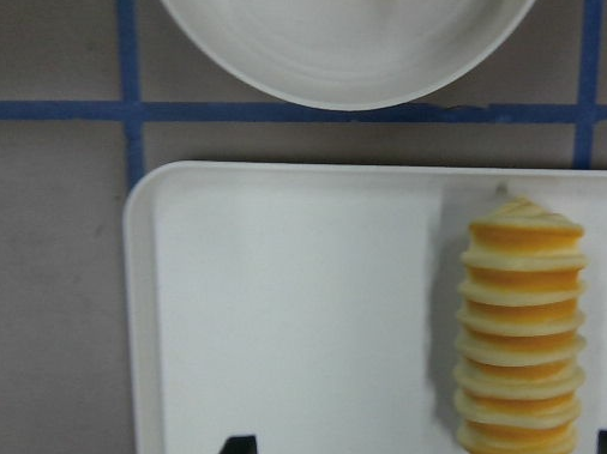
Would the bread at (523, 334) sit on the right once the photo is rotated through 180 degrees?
no
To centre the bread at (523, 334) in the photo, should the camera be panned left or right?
right
